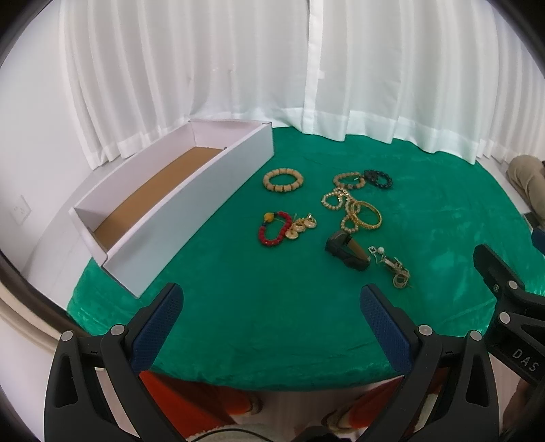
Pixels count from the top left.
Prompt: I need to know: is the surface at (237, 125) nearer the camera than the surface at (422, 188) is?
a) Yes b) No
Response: b

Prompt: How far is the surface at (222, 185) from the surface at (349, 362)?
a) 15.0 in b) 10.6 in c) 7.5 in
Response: a

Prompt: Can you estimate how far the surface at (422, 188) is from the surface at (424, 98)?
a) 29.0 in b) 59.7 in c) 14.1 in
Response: c

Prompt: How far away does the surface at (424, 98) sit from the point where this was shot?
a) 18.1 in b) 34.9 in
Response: a

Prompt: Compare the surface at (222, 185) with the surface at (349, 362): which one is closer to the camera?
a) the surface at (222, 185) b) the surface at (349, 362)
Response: b

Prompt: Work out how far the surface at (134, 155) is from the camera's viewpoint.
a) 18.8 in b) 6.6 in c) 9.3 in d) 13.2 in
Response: a

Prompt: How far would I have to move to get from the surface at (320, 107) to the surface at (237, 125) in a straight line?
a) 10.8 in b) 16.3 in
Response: a

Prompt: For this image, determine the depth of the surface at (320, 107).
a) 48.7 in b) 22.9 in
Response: b

